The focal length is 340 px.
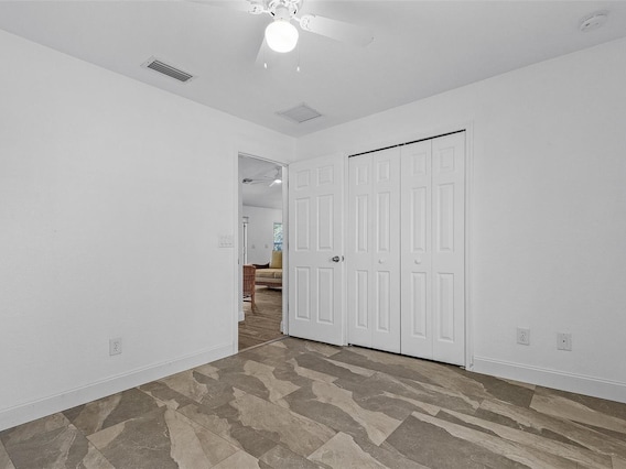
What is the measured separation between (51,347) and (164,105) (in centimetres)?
206

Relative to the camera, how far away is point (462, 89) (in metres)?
2.94

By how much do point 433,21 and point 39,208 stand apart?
2812 mm

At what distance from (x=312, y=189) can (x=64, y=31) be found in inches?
98.6

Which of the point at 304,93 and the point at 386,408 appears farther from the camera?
the point at 304,93

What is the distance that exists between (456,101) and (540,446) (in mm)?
2604

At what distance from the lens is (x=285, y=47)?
1683 millimetres

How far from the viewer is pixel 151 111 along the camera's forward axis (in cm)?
287

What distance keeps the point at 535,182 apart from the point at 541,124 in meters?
0.44

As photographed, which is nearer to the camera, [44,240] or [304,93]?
[44,240]

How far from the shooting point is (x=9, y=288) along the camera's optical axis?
6.96 feet

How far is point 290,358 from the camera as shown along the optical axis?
328 cm

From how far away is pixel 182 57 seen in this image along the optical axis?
2.46 metres

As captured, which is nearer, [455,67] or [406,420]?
[406,420]

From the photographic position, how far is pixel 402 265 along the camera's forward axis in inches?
130

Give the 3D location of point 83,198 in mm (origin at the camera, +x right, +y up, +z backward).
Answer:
(-1667, 260, -2457)

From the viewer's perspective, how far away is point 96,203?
252 cm

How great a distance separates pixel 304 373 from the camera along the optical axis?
2.87m

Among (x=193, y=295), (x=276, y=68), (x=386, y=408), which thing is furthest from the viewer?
(x=193, y=295)

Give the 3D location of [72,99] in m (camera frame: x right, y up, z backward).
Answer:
(-1.72, 0.96, -2.42)

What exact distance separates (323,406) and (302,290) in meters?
1.82

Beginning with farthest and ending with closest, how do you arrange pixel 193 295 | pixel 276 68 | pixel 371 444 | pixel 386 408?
pixel 193 295
pixel 276 68
pixel 386 408
pixel 371 444

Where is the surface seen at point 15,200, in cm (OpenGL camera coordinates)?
(-189, 21, -216)
